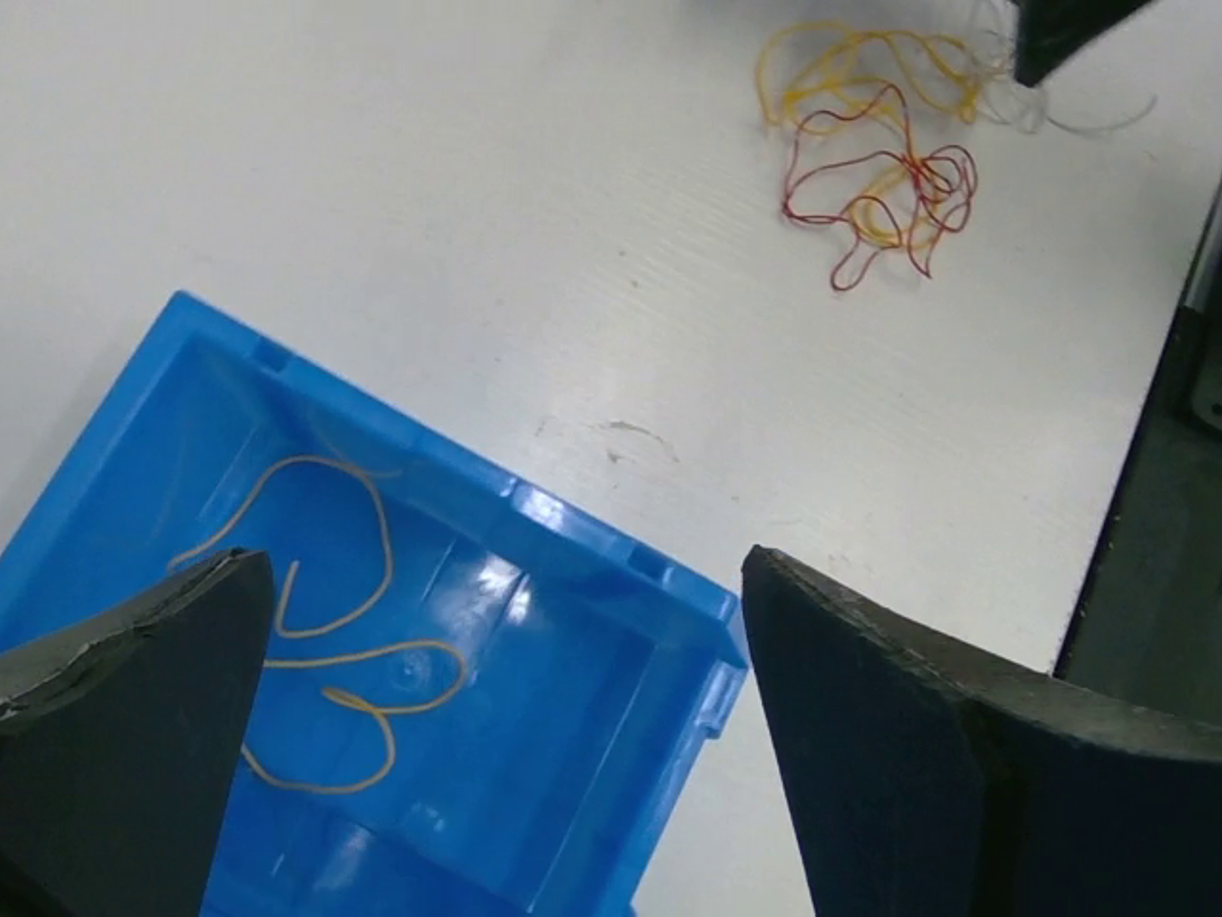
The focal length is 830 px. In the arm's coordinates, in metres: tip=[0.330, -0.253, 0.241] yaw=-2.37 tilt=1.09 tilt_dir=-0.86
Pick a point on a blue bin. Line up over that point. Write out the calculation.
Blue bin: pixel (505, 826)
Where the gripper would land: (456, 612)
Offset right in the image ≈ 0.022 m
Offset up in the image ≈ -0.088 m
Image right, in the arm's axes = (cos(yaw), sin(yaw)) = (cos(-2.37), sin(-2.37)) = (-0.717, -0.697)
Image up, in the arm's axes = (-sin(yaw), cos(yaw)) = (0.697, -0.717)
Move = offset right * image right + offset up * image up = 0.022 * (-0.717, -0.697) + (-0.088) * (0.697, -0.717) = (-0.077, 0.048) m
Target = tip + move = (0.330, -0.253) + (-0.077, 0.048) = (0.253, -0.205) m
Length of the move = sqrt((-0.077)^2 + 0.048^2) = 0.091 m
Already lined up (within 0.02 m)? 0.091 >= 0.02, so no
